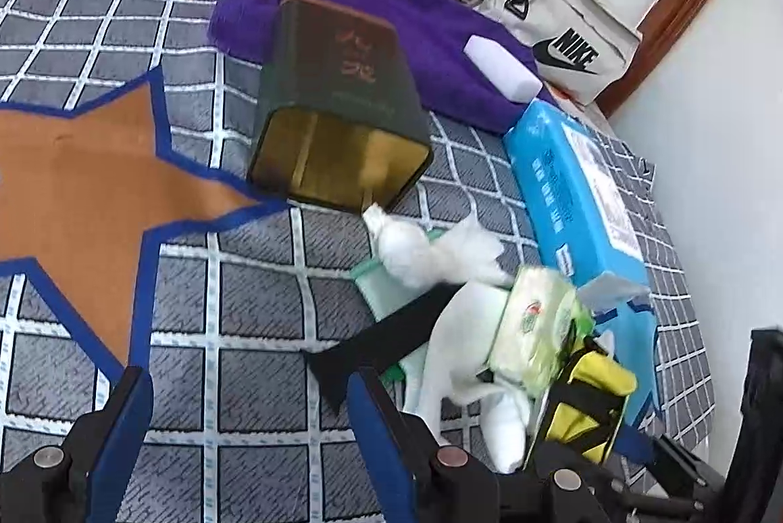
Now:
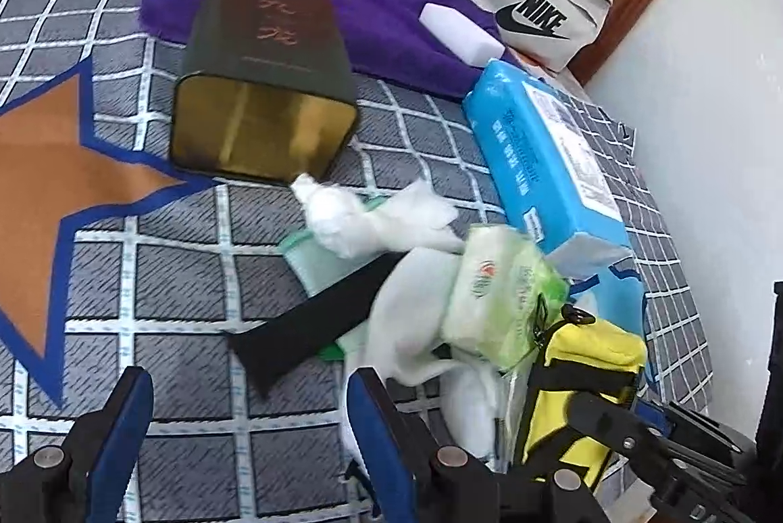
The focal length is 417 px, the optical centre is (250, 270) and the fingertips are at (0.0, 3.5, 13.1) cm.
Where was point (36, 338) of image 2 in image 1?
[119, 349]
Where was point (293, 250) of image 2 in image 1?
[364, 277]
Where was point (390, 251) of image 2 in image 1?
[447, 282]
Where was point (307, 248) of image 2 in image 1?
[376, 275]
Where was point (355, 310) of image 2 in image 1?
[416, 335]
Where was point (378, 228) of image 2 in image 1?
[440, 262]
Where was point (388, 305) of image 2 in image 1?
[445, 333]
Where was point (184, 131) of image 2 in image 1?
[268, 155]
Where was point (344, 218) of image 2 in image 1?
[413, 252]
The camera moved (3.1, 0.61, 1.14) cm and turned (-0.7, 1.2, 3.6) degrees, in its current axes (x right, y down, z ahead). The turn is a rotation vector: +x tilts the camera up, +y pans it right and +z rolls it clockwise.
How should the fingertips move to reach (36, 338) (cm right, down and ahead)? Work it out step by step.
Match in image 1: (119, 349)
Lens distortion: too large to triangulate
Depth by eye ≈ 14.8 cm
Right of the camera ≈ -8.5 cm
Down from the camera ≈ 2.7 cm
Offset = (right, down, depth) - fingertips = (-8.5, 2.7, 14.8) - (0.0, 3.5, 13.1) = (-8.5, -0.8, 1.7) cm
Between the fingers? no
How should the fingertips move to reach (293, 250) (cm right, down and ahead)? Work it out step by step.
Match in image 1: (364, 277)
Lens distortion: small
Corrected for the turn = (364, 277) rotated by (0.7, -1.2, -3.6) degrees = (355, 265)
Shift in x = 355 - 293 = 62 px
Pixels from centre = 355 - 250 = 105 px
Depth = (focal length * move right - pixels from centre * move ahead) / shift = (417 * 3.1 - 105 * 1.14) / 62 = (1292.7 - 119.7) / 62 = 1173 / 62 = 18.9 cm
Right of the camera = (x - centre x) * depth / focal length = (293 - 250) * 18.9 / 417 = 1.9 cm
Down from the camera = (y - centre y) * depth / focal length = (250 - 270) * 18.9 / 417 = -0.9 cm
Offset = (right, down, depth) - fingertips = (1.9, -0.9, 18.9) - (0.0, 3.5, 13.1) = (1.9, -4.4, 5.8) cm
Between the fingers? no
